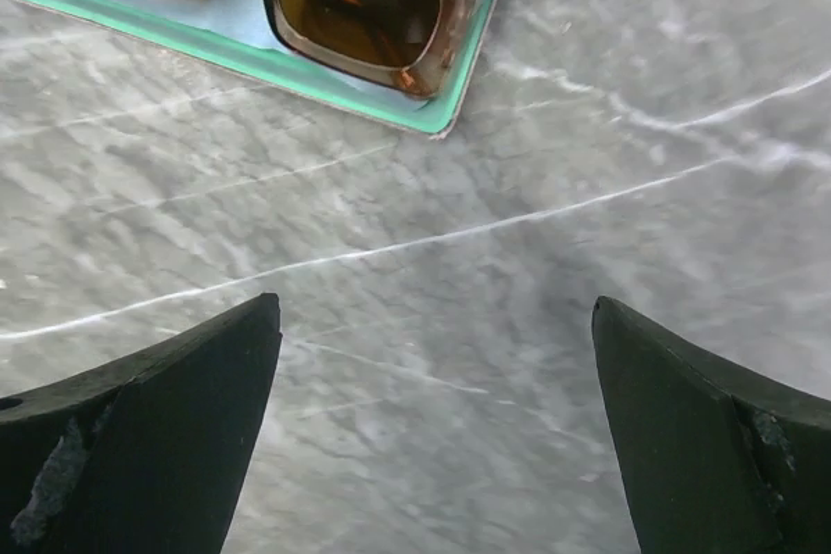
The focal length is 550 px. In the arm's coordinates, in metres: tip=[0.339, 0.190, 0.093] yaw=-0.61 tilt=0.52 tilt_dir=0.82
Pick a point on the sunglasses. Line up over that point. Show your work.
Sunglasses: at (353, 7)
Spot straight below the gripper: (428, 214)
Error right in the image ≈ -0.022 m
Error up in the image ≈ 0.079 m
Image right, in the arm's axes = (cos(yaw), sin(yaw)) = (cos(-0.61), sin(-0.61)) = (0.820, -0.573)
Image up, in the arm's axes = (-sin(yaw), cos(yaw)) = (0.573, 0.820)
Move = error right × image right + error up × image up = -0.022 × (0.820, -0.573) + 0.079 × (0.573, 0.820) = (0.027, 0.077) m
Target = tip + move = (0.339, 0.190) + (0.027, 0.077) = (0.366, 0.267) m
Distance to move = √(0.027² + 0.077²) = 0.082 m
Lined up before the move (within 0.02 m)? 0.082 ≥ 0.02, so no
